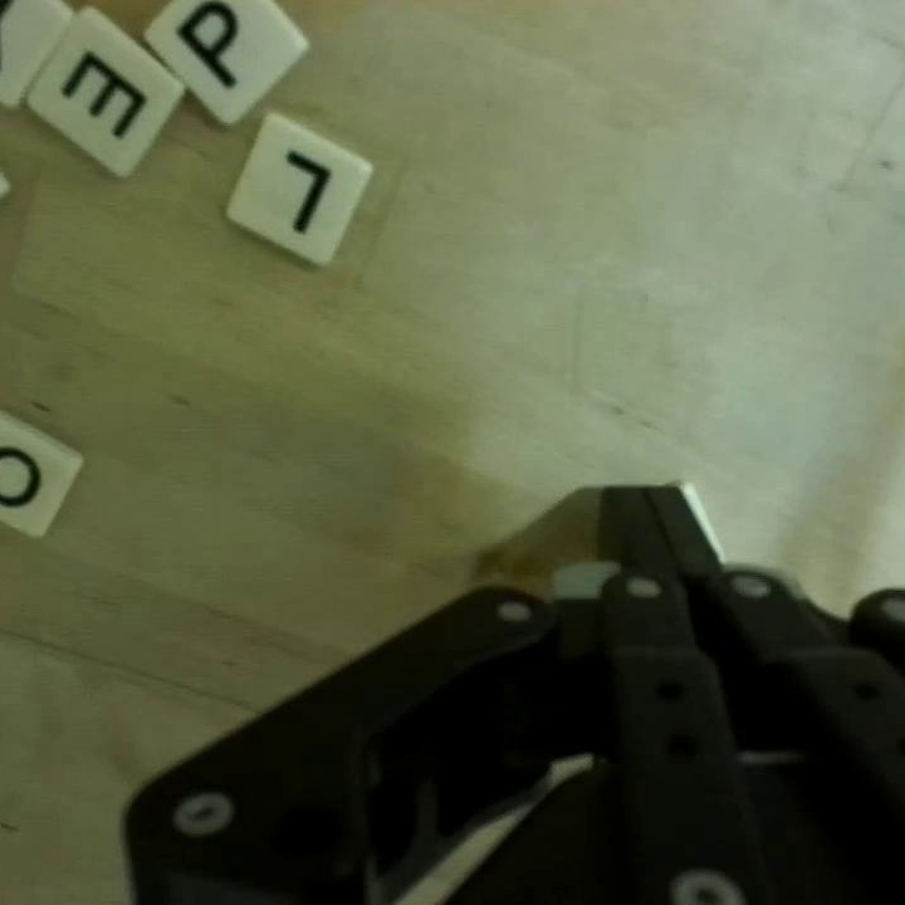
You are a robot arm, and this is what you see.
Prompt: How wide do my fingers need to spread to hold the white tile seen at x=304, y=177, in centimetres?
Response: Somewhere near 1.9 centimetres.

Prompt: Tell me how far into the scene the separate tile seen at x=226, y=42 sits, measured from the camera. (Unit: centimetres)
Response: It's about 14.4 centimetres away.

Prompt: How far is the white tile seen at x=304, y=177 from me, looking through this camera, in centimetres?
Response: About 15.1 centimetres from the camera.

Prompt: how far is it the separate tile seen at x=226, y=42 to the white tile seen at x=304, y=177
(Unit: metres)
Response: It comes to 0.023 metres.

